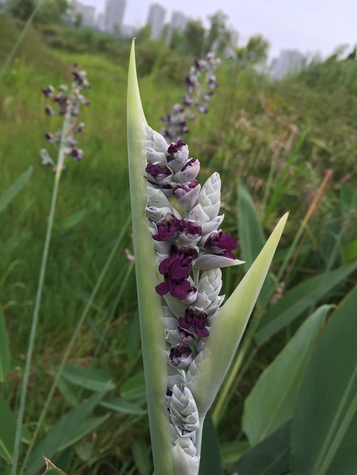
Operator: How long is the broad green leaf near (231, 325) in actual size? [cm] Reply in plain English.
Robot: It measures roughly 11.8 cm.
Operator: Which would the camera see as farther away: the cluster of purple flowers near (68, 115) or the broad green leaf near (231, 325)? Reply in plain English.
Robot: That's the cluster of purple flowers.
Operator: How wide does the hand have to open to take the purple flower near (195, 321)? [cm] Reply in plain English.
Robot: My estimate is 1.8 cm.
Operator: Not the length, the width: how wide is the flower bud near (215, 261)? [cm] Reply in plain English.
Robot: 0.8 cm, roughly.
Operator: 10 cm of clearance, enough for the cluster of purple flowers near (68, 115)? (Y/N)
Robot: Y.
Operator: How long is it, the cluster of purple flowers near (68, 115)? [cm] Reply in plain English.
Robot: Best guess, 16.5 cm.
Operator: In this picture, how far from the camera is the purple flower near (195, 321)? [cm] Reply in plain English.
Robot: The purple flower near (195, 321) sits about 22.6 cm away.
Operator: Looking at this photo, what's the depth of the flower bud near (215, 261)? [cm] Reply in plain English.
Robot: Around 23.2 cm.
